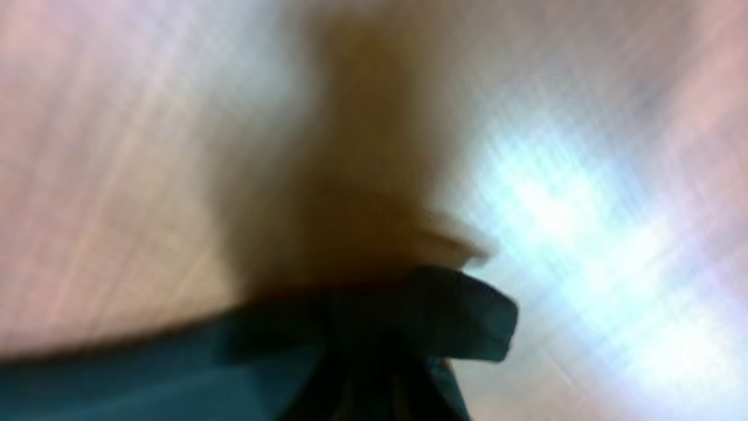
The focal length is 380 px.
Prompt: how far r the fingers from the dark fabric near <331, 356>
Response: 2.2 cm

